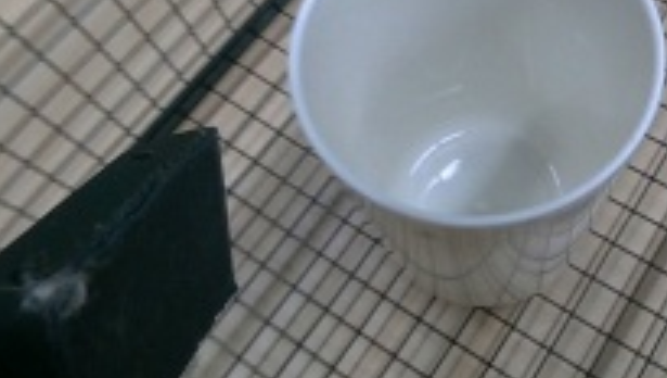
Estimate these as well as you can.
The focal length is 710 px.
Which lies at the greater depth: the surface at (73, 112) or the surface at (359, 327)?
The surface at (73, 112)
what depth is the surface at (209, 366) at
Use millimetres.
About 235 millimeters
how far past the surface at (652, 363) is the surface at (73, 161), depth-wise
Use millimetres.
About 65 millimeters
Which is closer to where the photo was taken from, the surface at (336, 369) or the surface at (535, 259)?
The surface at (535, 259)
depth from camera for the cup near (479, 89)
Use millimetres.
About 215 millimeters
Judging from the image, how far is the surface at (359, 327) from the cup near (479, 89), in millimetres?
About 83 millimeters
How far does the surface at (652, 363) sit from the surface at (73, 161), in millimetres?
About 208 millimeters
